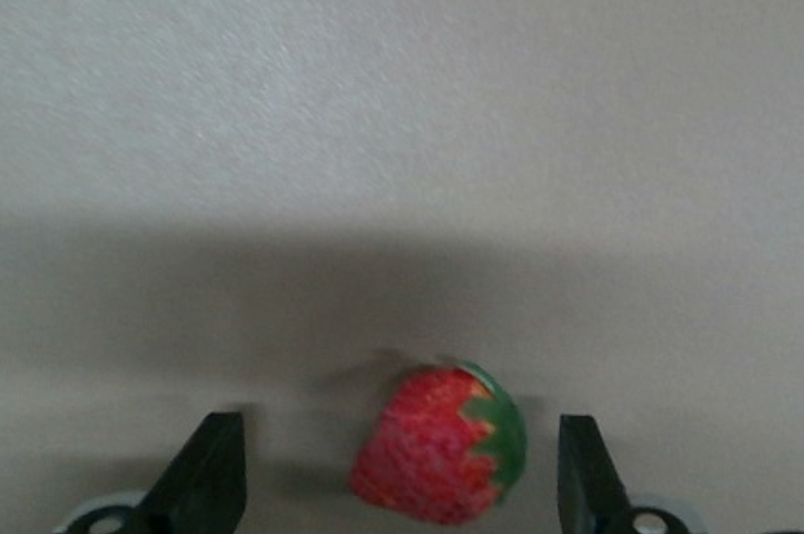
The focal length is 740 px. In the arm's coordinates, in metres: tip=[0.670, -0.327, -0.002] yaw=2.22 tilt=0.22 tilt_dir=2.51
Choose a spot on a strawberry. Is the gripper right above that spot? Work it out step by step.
Strawberry: at (444, 456)
Going straight down, the gripper lands at: (400, 447)
Error right in the image ≈ 0.007 m
Error up in the image ≈ 0.004 m
Image right, in the arm's axes = (cos(yaw), sin(yaw)) = (cos(2.22), sin(2.22)) = (-0.605, 0.797)
Image up, in the arm's axes = (-sin(yaw), cos(yaw)) = (-0.797, -0.605)
Move = error right · image right + error up · image up = 0.007 · (-0.605, 0.797) + 0.004 · (-0.797, -0.605) = (-0.007, 0.003) m
New position = tip + move = (0.670, -0.327) + (-0.007, 0.003) = (0.663, -0.324) m
Distance to move = √((-0.007)² + 0.003²) = 0.008 m
Lined up (within 0.02 m)? 0.008 < 0.02, so yes
